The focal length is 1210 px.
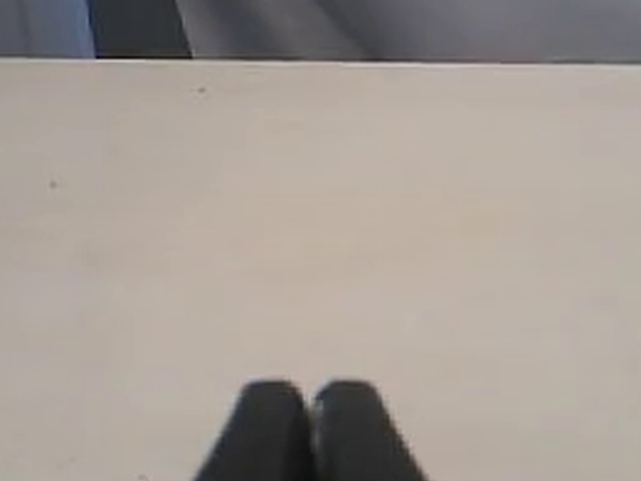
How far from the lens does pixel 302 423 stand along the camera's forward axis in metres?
0.11

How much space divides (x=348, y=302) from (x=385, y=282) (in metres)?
0.02

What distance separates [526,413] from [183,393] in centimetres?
12.2

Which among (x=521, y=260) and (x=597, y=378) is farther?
(x=521, y=260)

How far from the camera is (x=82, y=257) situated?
524 millimetres

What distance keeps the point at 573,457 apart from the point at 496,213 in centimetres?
15.9

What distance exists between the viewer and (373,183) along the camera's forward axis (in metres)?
0.57

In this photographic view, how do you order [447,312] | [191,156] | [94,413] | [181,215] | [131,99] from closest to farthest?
1. [94,413]
2. [447,312]
3. [181,215]
4. [191,156]
5. [131,99]

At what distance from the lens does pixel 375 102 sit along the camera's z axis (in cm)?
64.8

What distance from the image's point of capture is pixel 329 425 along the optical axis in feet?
0.35

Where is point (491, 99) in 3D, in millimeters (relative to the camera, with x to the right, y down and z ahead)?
(92, -75, 645)

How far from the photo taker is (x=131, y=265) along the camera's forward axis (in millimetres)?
519

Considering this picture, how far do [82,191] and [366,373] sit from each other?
196mm

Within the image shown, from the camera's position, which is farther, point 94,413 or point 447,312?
point 447,312

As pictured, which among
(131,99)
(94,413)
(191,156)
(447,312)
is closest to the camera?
(94,413)

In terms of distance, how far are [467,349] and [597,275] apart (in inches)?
2.91

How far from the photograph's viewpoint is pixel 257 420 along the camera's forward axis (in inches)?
4.20

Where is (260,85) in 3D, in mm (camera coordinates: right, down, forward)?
(-34, -87, 674)

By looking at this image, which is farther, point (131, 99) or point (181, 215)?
point (131, 99)

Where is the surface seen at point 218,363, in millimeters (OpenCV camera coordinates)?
(-38, 46, 456)

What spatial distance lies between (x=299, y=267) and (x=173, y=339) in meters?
0.07

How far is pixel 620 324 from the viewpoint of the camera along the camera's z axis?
0.47m

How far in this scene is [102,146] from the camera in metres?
0.62
